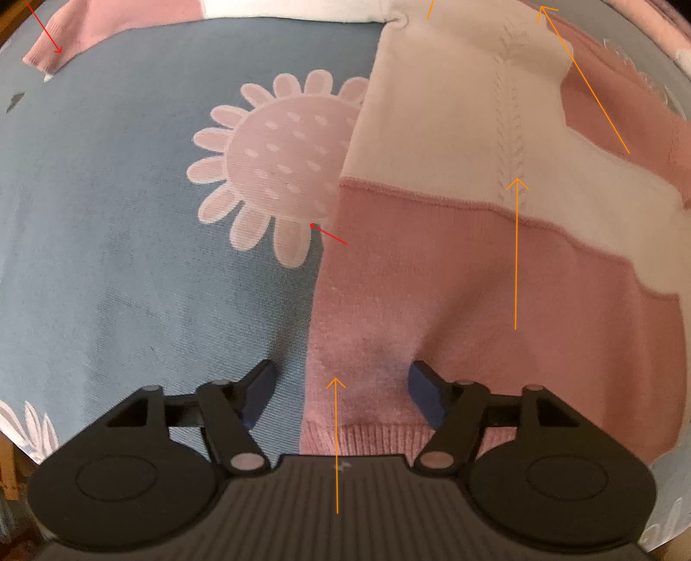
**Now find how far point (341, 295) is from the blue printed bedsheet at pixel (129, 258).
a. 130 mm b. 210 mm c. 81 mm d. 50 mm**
a

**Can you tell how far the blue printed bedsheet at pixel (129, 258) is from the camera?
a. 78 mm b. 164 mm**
b

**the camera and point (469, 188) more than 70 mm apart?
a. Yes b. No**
a

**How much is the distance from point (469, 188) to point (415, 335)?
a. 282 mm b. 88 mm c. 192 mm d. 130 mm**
b

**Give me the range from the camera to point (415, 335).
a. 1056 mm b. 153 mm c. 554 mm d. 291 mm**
b

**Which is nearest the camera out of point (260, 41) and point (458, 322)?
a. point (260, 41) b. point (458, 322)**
b

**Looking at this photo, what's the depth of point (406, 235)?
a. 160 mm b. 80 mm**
a

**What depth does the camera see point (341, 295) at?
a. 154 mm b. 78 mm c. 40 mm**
a

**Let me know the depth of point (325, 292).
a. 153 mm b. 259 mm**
a

